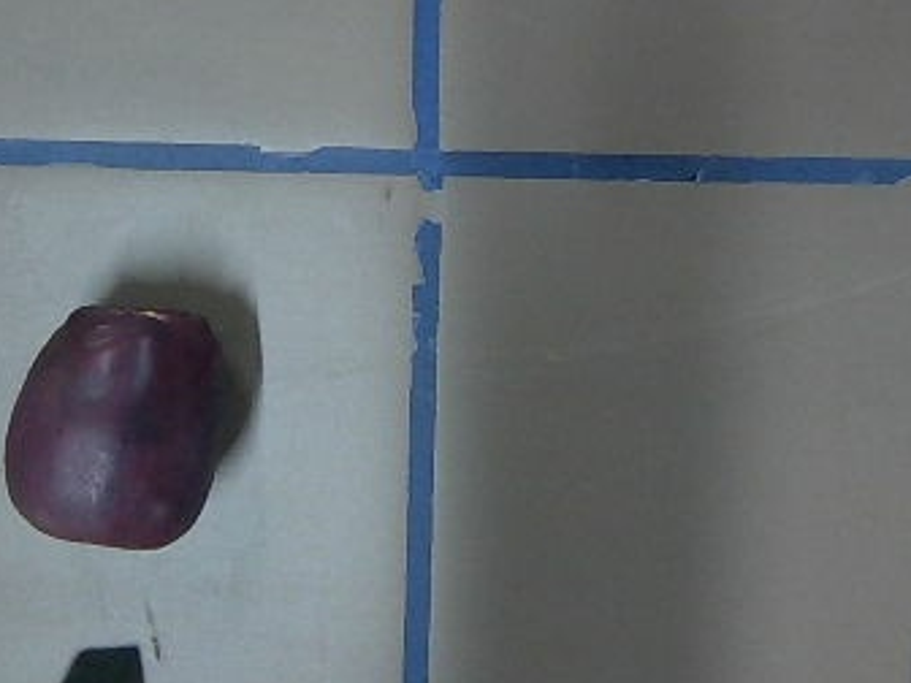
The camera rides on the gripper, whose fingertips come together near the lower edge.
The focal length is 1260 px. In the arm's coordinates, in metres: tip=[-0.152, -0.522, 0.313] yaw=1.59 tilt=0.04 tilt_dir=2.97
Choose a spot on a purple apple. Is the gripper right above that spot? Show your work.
Purple apple: at (115, 429)
Spot straight below the gripper: (458, 304)
Offset right in the picture: about -0.118 m
Offset up in the picture: about -0.033 m
Picture right, in the arm's axes = (cos(yaw), sin(yaw)) = (cos(1.59), sin(1.59)) = (-0.019, 1.000)
Picture up, in the arm's axes = (-sin(yaw), cos(yaw)) = (-1.000, -0.019)
Move = offset right * picture right + offset up * picture up = -0.118 * (-0.019, 1.000) + (-0.033) * (-1.000, -0.019) = (0.035, -0.117) m
Goal = tip + move = (-0.152, -0.522) + (0.035, -0.117) = (-0.117, -0.639) m
Length of the move = sqrt(0.035^2 + (-0.117)^2) = 0.122 m
Lined up (within 0.02 m)? 0.122 >= 0.02, so no
